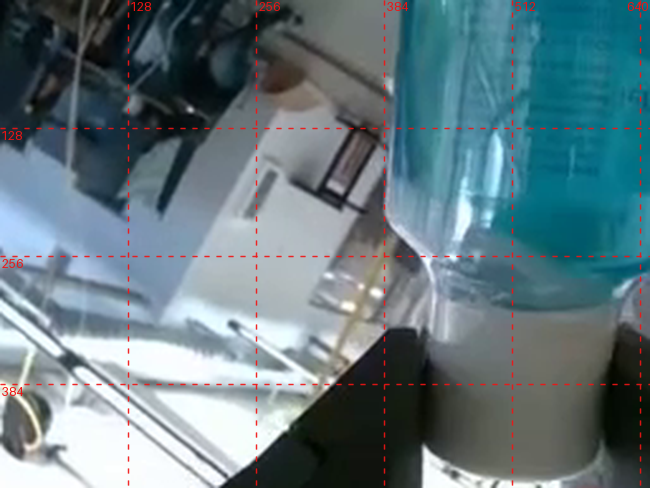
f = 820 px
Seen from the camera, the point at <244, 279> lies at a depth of 4.93 metres.
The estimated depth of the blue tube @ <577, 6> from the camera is 0.08 metres.
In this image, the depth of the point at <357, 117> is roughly 4.83 metres.
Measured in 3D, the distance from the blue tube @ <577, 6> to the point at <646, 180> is 0.02 metres.
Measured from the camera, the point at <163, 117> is 4.54 metres away.
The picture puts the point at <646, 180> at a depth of 0.08 metres.
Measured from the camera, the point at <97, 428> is 4.54 metres away.
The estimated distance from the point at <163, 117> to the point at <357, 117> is 1.10 metres.
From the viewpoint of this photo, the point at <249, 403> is 4.88 metres away.
